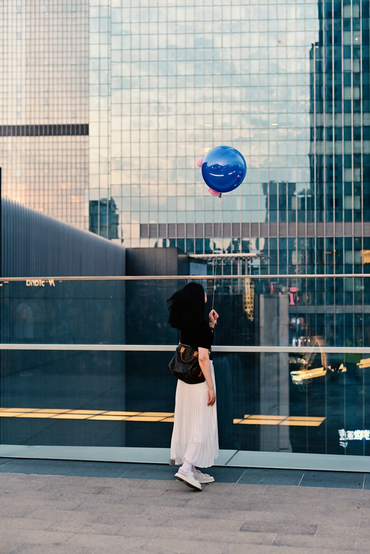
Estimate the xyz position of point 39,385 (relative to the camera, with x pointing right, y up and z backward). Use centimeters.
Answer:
(-180, -134, -745)

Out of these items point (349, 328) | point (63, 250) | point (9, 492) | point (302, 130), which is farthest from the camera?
point (302, 130)

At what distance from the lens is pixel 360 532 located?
4.54 m

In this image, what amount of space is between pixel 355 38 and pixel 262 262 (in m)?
26.2

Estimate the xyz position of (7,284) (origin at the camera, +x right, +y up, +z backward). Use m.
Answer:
(-2.21, -0.10, -7.48)

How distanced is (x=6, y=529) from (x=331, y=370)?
371 cm

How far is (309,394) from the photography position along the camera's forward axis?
21.9 ft

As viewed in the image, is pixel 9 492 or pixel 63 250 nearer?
pixel 9 492

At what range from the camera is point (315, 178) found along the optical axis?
6525 centimetres

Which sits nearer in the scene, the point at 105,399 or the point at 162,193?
the point at 105,399

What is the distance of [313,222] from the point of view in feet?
216

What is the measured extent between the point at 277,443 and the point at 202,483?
1224 mm

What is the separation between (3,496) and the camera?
5.51 m

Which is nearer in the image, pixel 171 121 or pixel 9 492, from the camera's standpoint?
pixel 9 492

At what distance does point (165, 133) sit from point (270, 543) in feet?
218

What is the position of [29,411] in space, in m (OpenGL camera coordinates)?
(-1.93, -1.67, -7.45)

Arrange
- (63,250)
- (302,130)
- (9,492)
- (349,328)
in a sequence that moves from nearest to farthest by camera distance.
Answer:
1. (9,492)
2. (349,328)
3. (63,250)
4. (302,130)

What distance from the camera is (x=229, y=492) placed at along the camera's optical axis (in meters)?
5.68

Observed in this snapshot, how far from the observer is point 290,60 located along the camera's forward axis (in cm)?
6644

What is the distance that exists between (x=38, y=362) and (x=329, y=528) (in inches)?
163

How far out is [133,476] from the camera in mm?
6266

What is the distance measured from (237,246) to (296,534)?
6291cm

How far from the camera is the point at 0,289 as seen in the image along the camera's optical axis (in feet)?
24.7
